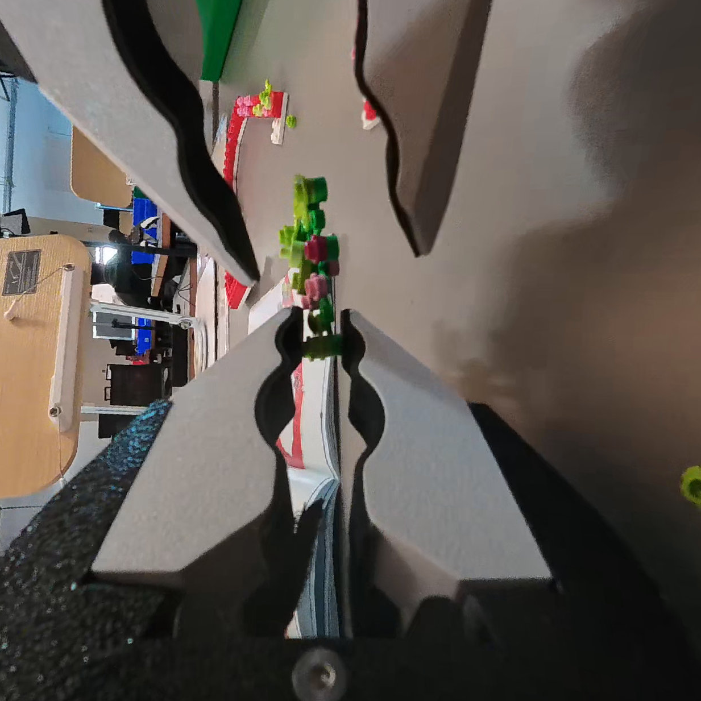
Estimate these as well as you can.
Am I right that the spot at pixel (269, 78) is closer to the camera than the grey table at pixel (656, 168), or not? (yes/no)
No.
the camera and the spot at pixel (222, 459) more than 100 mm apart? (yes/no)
No.
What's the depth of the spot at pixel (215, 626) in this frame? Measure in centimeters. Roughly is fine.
Around 6 cm.
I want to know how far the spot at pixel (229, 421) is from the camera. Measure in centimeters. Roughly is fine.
Around 9 cm.
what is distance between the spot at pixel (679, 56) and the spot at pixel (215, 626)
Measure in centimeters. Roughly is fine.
Around 13 cm.
